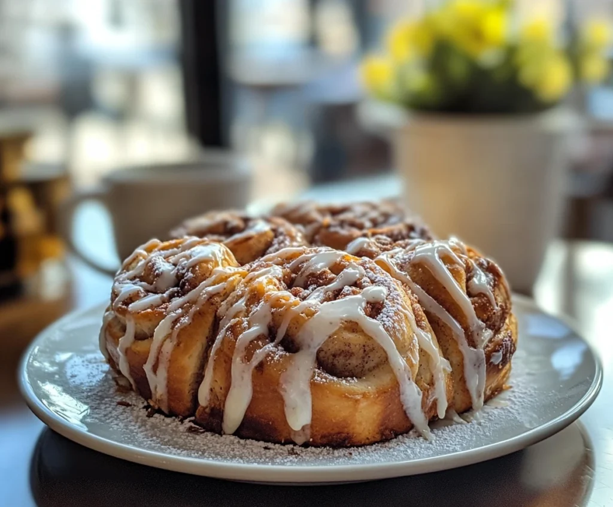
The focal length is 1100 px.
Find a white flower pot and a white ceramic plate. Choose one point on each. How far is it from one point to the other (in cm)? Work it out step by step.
White flower pot: pixel (490, 182), depth ≈ 74.0 cm
White ceramic plate: pixel (182, 448), depth ≈ 44.1 cm
Gap across the image ≈ 21.3 cm
Depth gap = 74.0 − 44.1 = 29.9 cm
Distance = √(gap across the image² + depth gap²) = √(21.3² + 29.9²) = 36.7 cm
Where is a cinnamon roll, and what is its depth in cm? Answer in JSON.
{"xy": [311, 325], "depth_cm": 44.9}
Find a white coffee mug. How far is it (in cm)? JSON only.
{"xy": [161, 199], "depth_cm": 72.0}
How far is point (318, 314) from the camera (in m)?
0.451
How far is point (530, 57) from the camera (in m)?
0.739
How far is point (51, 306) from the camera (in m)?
0.741
